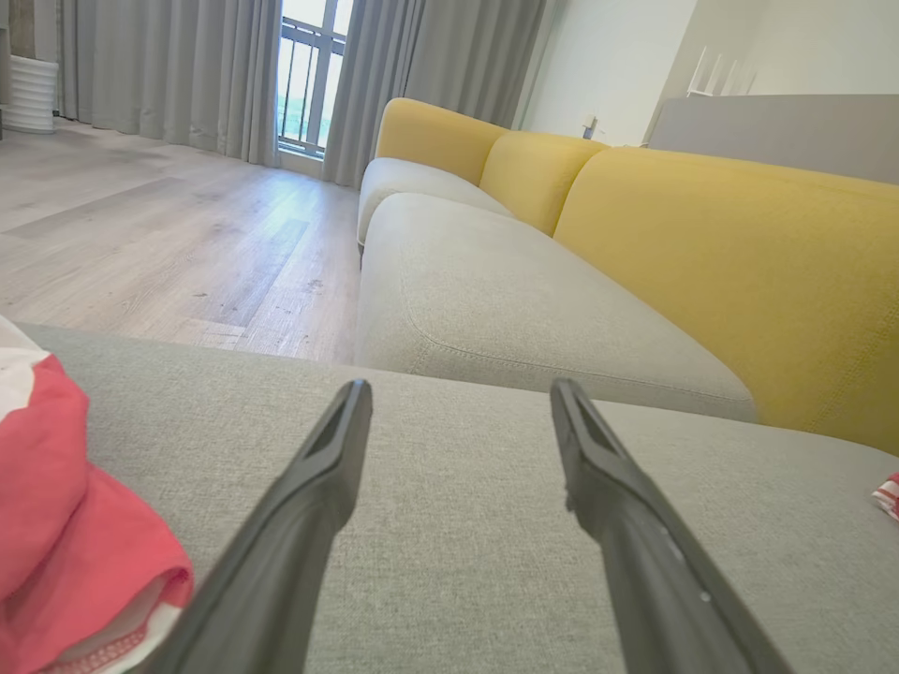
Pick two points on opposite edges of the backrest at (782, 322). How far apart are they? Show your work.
Physical span ≈ 40.7 cm
Endpoints: (759, 410), (823, 174)
Span in pixels = √((823 - 759)² + (410 - 174)²) = 245 px
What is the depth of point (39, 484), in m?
0.148
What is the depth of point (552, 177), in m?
1.639
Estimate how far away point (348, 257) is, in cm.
183.1
